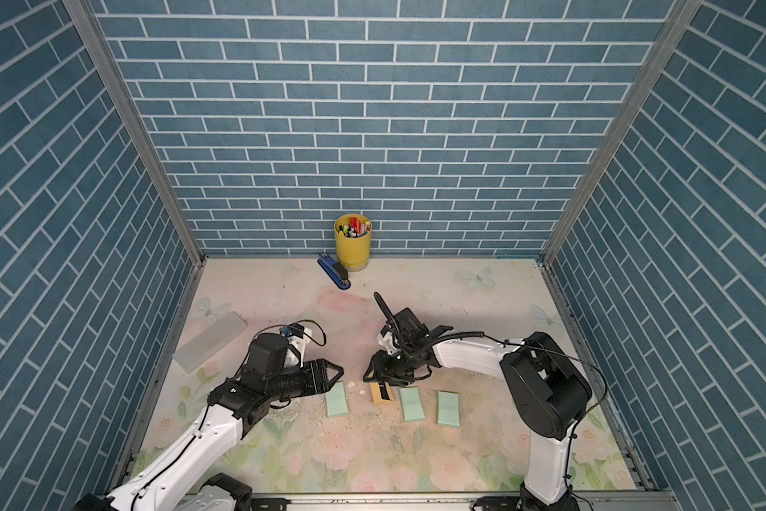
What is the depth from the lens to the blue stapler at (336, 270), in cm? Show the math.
Physical size ≈ 15.3 cm
Edges: (322, 252), (349, 289)
Apparent size = √((349 - 322)² + (289 - 252)²) = 46 px
Focal length ≈ 370 px
Distance from the camera = focal length · physical size / apparent size = 370 · 15.3 / 46 = 123.1 cm
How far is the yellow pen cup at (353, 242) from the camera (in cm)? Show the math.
Physical size ≈ 18.5 cm
Edges: (353, 213), (353, 272)
Apparent size = 272 - 213 = 59 px
Distance from the camera = focal length · physical size / apparent size = 370 · 18.5 / 59 = 116.0 cm
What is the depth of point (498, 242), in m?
1.241
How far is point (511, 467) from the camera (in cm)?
82.1
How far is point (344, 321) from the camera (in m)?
1.078
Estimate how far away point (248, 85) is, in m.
0.854
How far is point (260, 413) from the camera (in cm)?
60.8
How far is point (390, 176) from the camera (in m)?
1.041
